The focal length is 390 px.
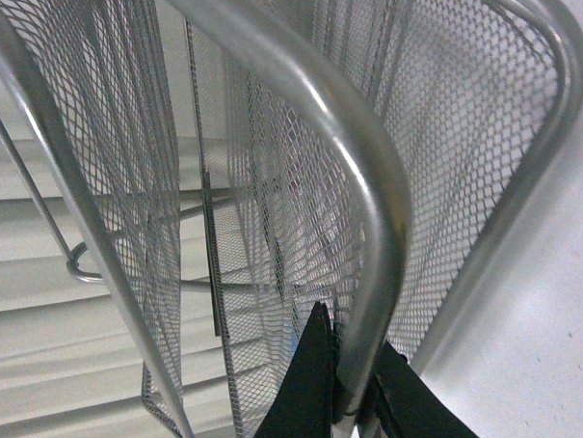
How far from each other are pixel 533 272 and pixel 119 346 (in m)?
0.695

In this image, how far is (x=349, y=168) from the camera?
0.067 m

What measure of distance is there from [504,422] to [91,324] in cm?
59.9

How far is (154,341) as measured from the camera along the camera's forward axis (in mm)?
130

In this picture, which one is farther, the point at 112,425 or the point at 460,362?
the point at 112,425

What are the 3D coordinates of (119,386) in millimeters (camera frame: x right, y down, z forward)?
(-342, 332, 749)

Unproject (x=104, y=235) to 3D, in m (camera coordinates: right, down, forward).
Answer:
(-0.047, 0.004, 0.095)

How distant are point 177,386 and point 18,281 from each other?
0.471 metres

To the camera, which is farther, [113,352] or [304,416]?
[113,352]

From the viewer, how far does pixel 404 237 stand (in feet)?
0.223

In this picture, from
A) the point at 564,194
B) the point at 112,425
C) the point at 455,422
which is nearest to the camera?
the point at 455,422

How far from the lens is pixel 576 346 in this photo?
145 mm

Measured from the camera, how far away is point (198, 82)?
0.394m

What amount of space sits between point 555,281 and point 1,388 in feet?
2.719

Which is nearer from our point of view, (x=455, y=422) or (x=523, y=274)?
(x=455, y=422)

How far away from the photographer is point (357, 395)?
3.09 inches

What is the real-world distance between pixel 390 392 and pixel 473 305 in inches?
5.98

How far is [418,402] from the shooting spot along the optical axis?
6.6 centimetres

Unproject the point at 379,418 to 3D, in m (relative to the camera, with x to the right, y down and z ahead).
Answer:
(0.016, 0.036, 0.069)

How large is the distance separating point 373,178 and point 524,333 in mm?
148

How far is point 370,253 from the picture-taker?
68 mm

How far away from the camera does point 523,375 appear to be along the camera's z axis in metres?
0.172

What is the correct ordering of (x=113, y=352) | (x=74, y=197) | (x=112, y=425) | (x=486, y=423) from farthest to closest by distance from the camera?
1. (x=112, y=425)
2. (x=113, y=352)
3. (x=486, y=423)
4. (x=74, y=197)
